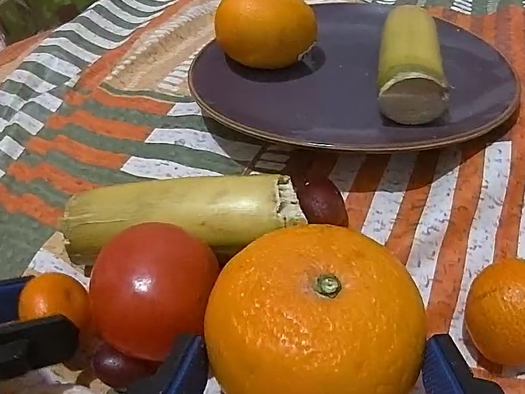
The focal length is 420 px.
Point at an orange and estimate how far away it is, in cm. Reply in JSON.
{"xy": [314, 318], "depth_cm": 10.1}
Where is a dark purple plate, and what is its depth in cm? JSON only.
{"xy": [314, 103], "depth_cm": 21.8}
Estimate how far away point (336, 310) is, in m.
0.103
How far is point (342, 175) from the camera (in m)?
0.193
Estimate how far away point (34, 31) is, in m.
1.159
